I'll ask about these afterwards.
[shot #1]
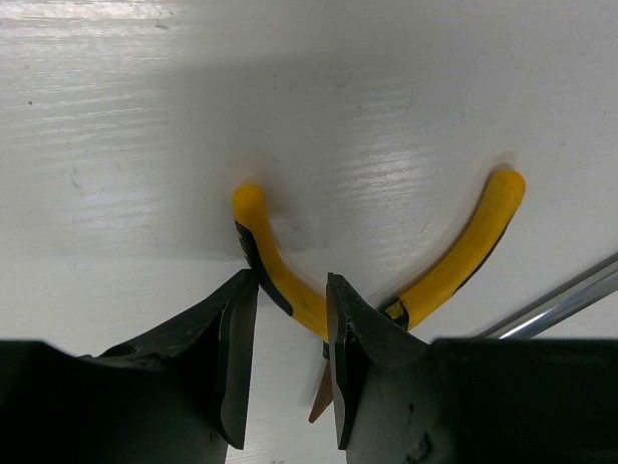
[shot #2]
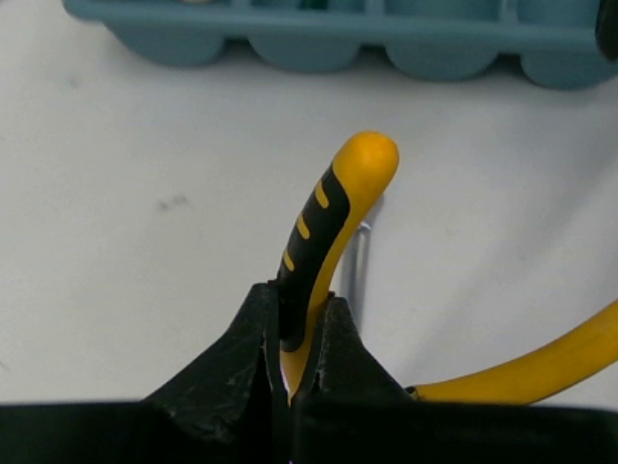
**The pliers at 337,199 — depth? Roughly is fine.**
~12 cm

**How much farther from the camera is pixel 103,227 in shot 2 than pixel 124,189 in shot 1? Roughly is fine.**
36 cm

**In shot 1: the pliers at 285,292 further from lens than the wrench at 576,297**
no

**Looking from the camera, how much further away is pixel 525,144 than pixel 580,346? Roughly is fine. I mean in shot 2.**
~37 cm

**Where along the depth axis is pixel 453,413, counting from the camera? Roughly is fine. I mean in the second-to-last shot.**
~3 cm

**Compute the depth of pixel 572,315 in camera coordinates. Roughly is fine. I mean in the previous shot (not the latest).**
~22 cm

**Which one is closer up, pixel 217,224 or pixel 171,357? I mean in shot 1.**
pixel 171,357

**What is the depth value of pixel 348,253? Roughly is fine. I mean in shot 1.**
~17 cm

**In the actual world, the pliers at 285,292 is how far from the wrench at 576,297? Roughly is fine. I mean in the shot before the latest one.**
~16 cm

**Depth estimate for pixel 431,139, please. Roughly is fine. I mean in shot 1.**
~14 cm

